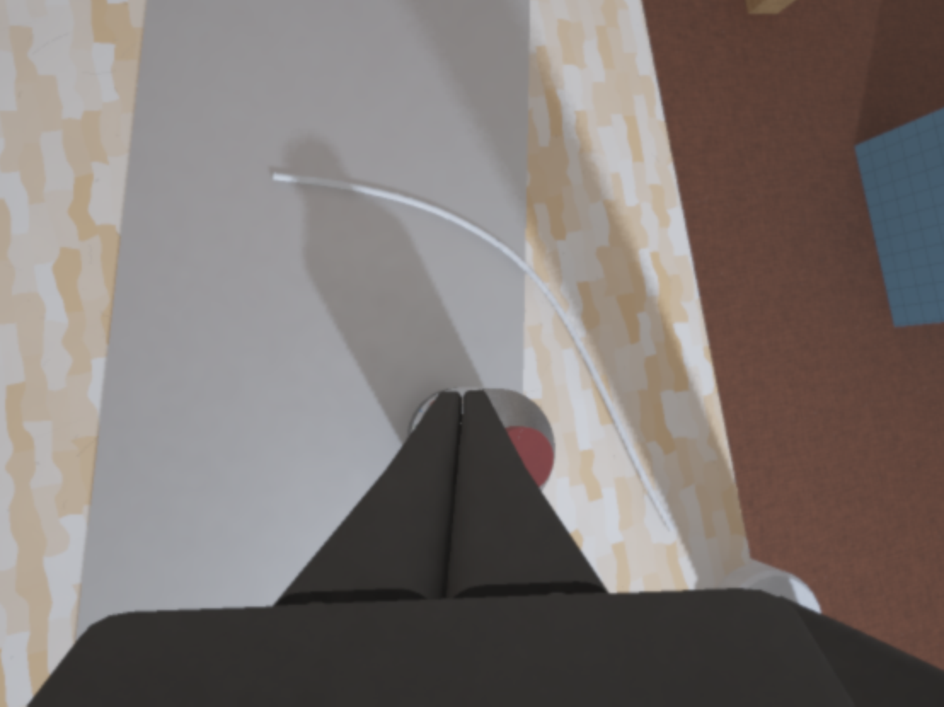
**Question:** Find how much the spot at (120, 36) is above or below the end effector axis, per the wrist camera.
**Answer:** up: 12.1 cm

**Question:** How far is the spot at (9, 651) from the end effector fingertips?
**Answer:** 34.0 cm

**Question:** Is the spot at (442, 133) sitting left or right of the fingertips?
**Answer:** left

